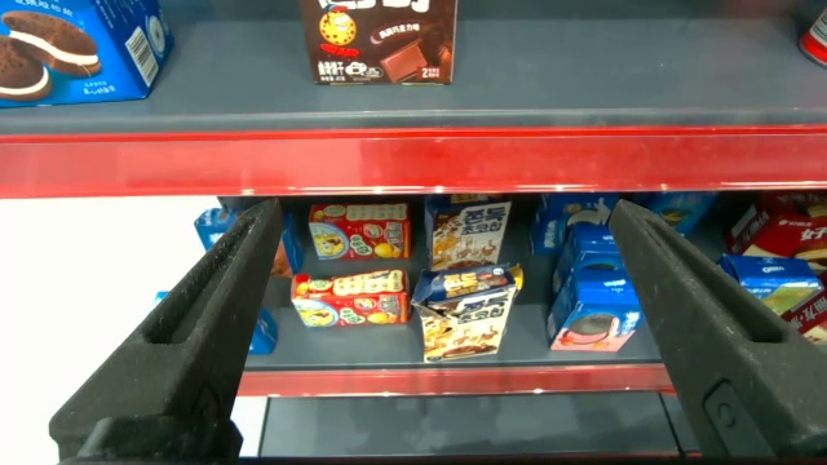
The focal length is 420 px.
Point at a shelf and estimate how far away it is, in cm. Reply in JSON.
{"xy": [414, 163], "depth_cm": 25.6}
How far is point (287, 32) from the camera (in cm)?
31.7
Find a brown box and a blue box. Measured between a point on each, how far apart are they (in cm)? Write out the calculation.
Brown box: at (376, 38), depth ≈ 24.9 cm
Blue box: at (78, 47), depth ≈ 23.9 cm
Gap across the image ≈ 17.0 cm
Depth gap = 24.9 - 23.9 = 1.0 cm
Total distance = √(gap across the image² + depth gap²) = √(17.0² + 1.0²) = 17.0 cm
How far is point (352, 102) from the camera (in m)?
0.260
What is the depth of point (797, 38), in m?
0.309
